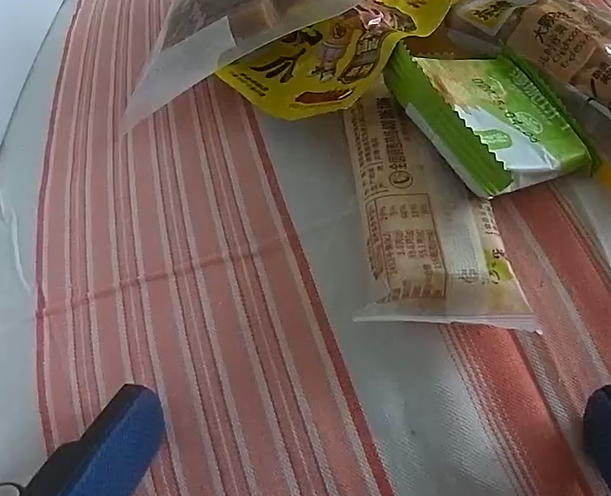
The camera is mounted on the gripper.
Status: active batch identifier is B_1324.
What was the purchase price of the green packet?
The purchase price cannot be determined from the photo.
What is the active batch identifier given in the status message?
The active batch identifier is B_1324.
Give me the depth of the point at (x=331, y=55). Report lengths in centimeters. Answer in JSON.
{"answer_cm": 15.4}
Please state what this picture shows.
The picture shows an assortment of wrapped packets resting on a striped cloth, with parts of a gripper at the edges.
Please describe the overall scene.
Several packaged items are gathered toward the top and right of a striped cloth surface. They include a yellow packet, a green and white packet, and pale wrappers with printed text. Dark blue gripper tips are visible at the lower left and right edges.
